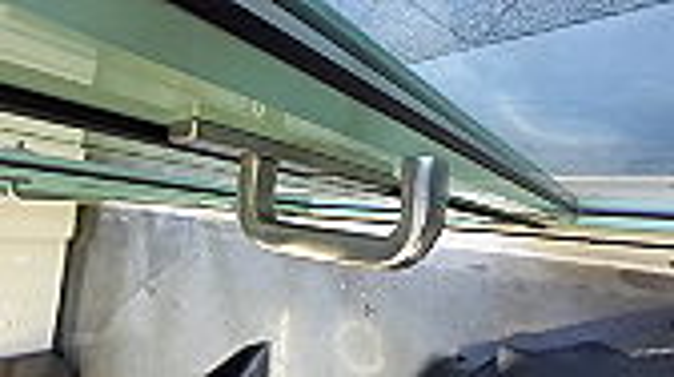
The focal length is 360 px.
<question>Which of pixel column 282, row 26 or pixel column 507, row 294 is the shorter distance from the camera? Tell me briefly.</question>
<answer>Closer: pixel column 282, row 26</answer>
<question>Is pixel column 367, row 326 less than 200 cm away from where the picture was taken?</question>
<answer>yes</answer>
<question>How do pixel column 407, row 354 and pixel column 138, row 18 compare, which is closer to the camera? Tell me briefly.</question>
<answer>Should be pixel column 138, row 18.</answer>
